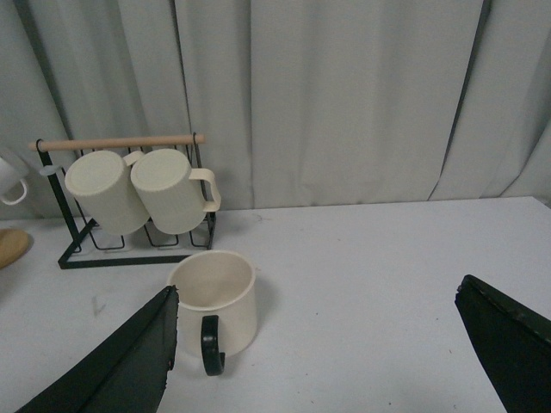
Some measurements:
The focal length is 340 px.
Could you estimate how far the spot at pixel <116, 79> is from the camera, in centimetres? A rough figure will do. 50 cm
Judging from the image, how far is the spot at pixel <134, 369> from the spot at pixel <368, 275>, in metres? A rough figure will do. 0.46 m
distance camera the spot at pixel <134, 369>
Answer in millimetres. 74 mm
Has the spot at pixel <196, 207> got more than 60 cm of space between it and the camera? No
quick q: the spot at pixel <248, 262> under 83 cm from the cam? Yes
